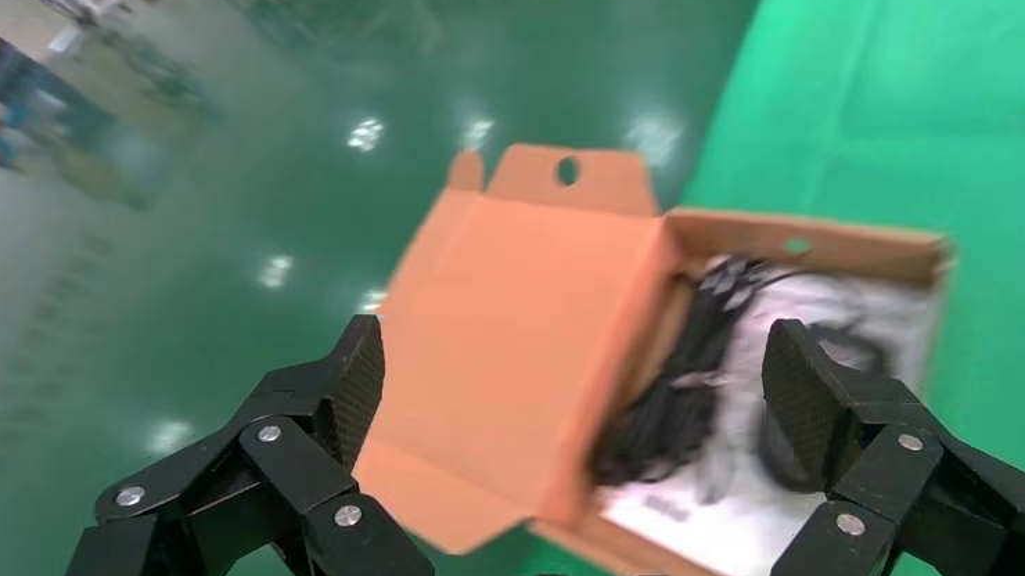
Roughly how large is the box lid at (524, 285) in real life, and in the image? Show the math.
True size ≈ 31.4 cm
Endpoints: (423, 536), (579, 150)
Size in the image = √((579 − 423)² + (536 − 150)²) = 416 px
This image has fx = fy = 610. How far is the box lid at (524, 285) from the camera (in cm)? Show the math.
Depth = focal length × true size ÷ size in the image = 610 × 31.4 ÷ 416 = 46.0 cm
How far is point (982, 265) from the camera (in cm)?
36.0
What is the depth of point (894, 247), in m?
0.357
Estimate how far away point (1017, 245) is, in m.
0.356
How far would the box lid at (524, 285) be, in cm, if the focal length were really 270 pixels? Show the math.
Depth = focal length × true size ÷ size in the image = 270 × 31.4 ÷ 416 = 20.4 cm
